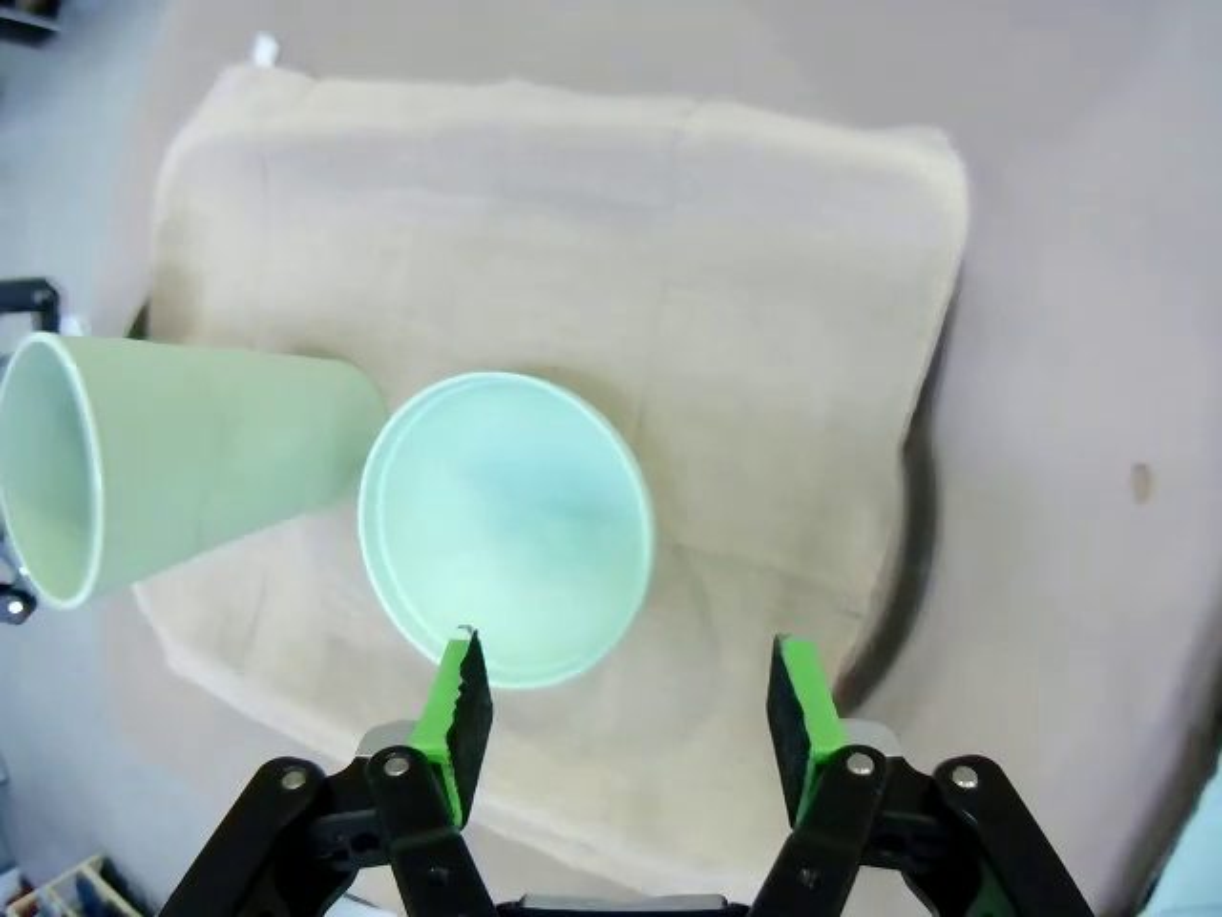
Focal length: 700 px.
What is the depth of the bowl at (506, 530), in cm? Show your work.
Physical size ≈ 11.4 cm
Edge pixels: (505, 373), (505, 688)
Size in the image = 688 - 373 = 315 px
Depth = focal length × physical size / size in the image = 700 × 11.4 / 315 = 25.3 cm
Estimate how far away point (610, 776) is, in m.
0.284
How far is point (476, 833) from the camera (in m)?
0.334
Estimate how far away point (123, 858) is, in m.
2.141
